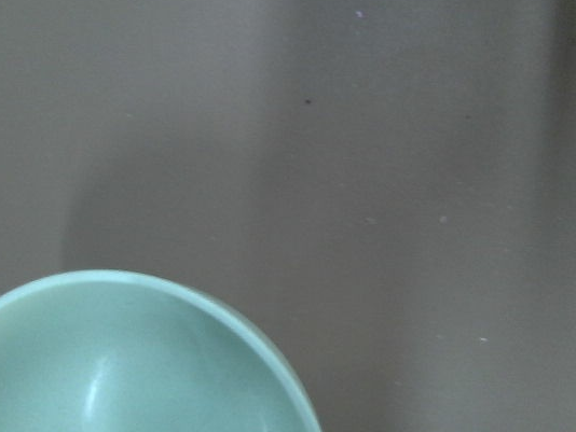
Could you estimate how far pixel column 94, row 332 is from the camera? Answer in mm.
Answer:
195mm
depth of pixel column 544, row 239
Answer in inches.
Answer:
8.4in
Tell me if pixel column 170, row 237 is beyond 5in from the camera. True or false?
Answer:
true
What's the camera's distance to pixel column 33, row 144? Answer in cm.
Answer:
24.6cm
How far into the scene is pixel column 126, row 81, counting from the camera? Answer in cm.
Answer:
23.6cm
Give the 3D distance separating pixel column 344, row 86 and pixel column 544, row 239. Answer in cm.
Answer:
10.8cm
